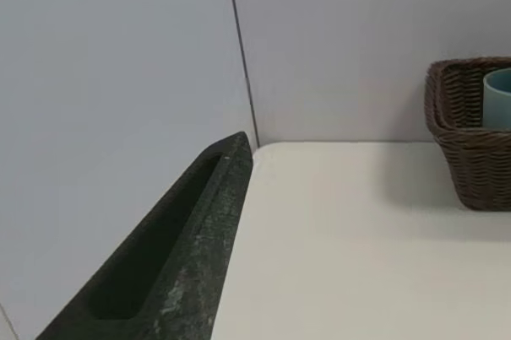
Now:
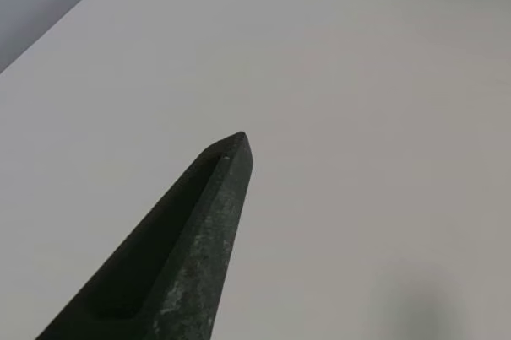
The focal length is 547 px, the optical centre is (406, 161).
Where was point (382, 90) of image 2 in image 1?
out of view
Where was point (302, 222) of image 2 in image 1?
out of view
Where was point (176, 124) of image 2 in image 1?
out of view
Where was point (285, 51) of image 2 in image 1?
[321, 330]
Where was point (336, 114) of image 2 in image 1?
out of view
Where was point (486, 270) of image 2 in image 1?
out of view
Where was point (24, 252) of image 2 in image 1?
out of view
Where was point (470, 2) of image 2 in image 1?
[472, 262]
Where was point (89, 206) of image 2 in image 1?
out of view
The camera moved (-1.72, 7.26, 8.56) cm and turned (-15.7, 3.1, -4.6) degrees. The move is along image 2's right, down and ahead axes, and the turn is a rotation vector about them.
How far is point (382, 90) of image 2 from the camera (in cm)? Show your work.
Match in image 1: out of view, so can't triangulate
Depth ≈ 30.7 cm
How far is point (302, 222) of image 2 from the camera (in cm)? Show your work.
Match in image 1: out of view, so can't triangulate
Depth ≈ 23.6 cm
